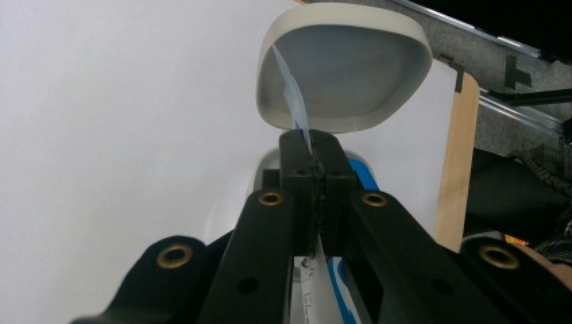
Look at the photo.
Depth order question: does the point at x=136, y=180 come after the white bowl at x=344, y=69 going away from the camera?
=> Yes
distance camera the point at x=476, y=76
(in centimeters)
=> Looks like 122.8 centimeters.
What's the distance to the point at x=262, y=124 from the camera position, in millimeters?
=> 288 millimeters.
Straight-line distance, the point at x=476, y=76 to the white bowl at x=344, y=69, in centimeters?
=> Roughly 137.9 centimeters.
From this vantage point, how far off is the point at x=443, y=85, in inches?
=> Looks like 13.8 inches.
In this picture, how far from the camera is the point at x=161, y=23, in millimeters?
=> 311 millimeters from the camera.
